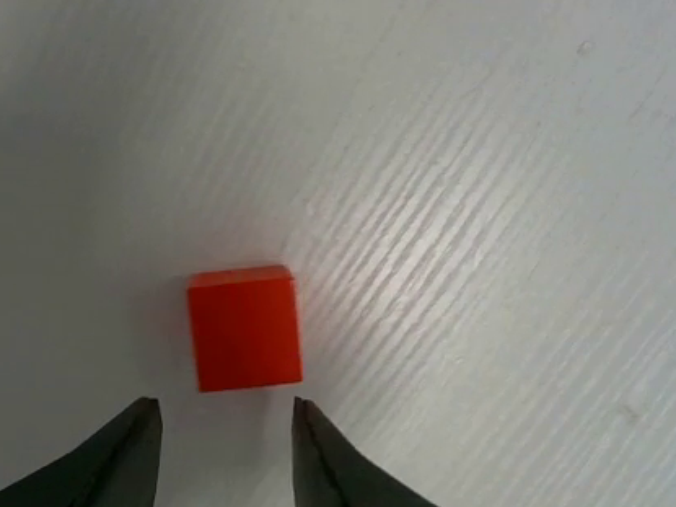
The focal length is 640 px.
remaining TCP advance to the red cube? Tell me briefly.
The red cube: 0.7 inches.
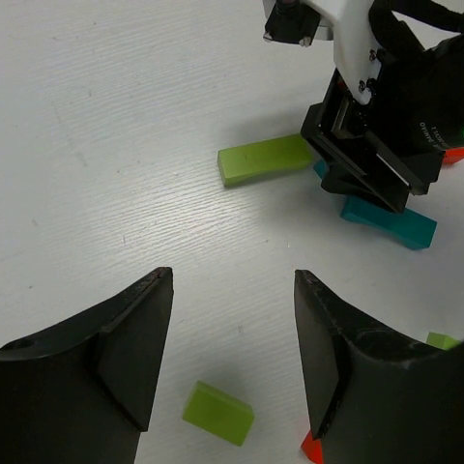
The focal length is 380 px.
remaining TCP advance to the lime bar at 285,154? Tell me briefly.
The lime bar at 285,154: 6.7 inches.
